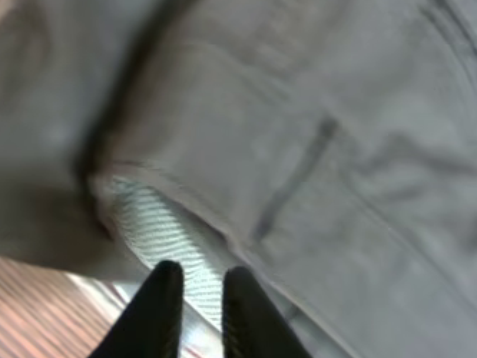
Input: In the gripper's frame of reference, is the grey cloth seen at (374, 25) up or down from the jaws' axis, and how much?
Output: up: 3.2 centimeters
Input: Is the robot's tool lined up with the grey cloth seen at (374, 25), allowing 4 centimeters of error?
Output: no
